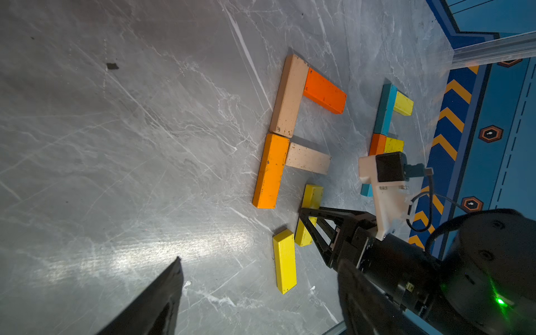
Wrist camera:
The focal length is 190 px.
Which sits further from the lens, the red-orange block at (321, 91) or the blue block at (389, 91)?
The farther one is the blue block.
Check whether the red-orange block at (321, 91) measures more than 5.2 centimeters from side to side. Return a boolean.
false
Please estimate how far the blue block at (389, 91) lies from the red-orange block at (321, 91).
~199 millimeters
